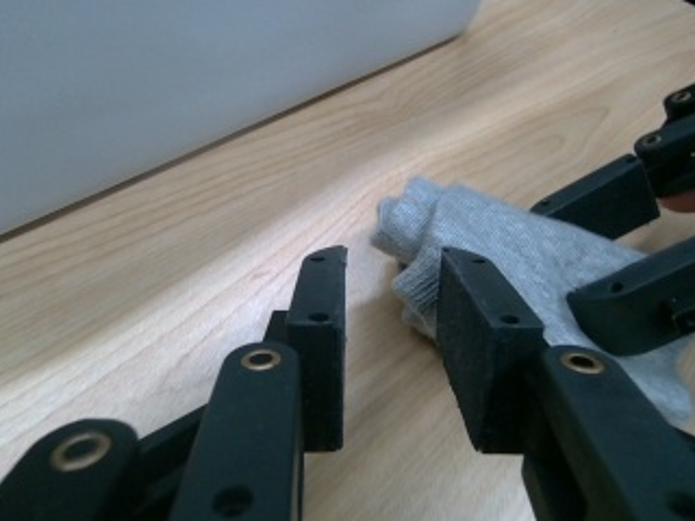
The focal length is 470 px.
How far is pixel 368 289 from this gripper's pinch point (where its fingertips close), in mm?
34

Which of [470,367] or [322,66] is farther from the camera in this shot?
[322,66]

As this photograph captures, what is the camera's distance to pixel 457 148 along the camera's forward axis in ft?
0.660

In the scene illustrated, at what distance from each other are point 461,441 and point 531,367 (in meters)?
0.061

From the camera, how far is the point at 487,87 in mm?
237

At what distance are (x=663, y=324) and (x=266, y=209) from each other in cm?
11.8

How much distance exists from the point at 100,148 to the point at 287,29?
72mm

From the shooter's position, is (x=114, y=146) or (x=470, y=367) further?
(x=114, y=146)

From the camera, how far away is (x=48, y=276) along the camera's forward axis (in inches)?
5.12

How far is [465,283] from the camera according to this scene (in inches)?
3.26

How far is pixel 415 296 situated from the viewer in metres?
0.103

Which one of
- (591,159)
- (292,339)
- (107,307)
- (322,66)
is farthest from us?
(591,159)

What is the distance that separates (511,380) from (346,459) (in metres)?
0.058

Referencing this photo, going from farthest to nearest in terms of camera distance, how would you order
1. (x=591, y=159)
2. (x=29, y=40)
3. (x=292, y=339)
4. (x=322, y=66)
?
(x=591, y=159)
(x=322, y=66)
(x=29, y=40)
(x=292, y=339)

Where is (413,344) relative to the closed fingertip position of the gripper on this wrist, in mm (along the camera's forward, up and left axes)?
(24, -17, -10)

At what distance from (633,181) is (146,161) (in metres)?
0.152

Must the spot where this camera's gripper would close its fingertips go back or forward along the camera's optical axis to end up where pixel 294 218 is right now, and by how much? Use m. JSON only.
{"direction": "forward", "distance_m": 0.046}

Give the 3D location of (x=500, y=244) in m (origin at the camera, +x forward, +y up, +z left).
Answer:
(0.107, 0.004, -0.035)

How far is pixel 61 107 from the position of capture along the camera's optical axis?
12.0 cm

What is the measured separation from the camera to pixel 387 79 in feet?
0.739

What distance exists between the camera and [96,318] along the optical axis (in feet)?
0.411

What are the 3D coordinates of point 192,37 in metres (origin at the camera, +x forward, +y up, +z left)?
(0.133, 0.063, 0.044)

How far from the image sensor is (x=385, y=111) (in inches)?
8.19

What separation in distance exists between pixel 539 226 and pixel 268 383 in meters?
0.080

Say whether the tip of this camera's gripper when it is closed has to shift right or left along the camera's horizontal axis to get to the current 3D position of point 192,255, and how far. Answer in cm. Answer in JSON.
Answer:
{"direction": "left", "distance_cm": 5.7}

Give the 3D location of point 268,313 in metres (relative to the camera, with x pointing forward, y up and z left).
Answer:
(0.136, -0.015, 0.023)

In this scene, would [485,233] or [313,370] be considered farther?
[485,233]
